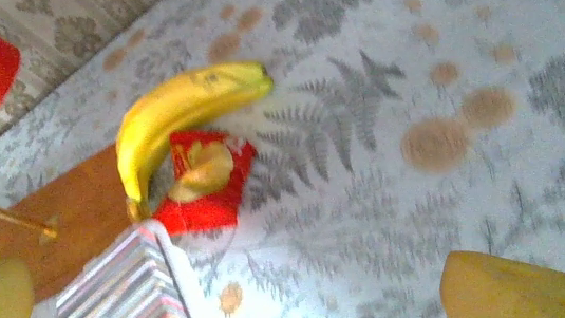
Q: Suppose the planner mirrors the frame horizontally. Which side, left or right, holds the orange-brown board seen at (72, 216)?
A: right
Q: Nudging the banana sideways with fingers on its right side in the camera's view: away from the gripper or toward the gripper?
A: away from the gripper
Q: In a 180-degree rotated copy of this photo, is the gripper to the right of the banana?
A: no
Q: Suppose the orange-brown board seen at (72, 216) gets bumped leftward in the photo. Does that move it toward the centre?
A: no
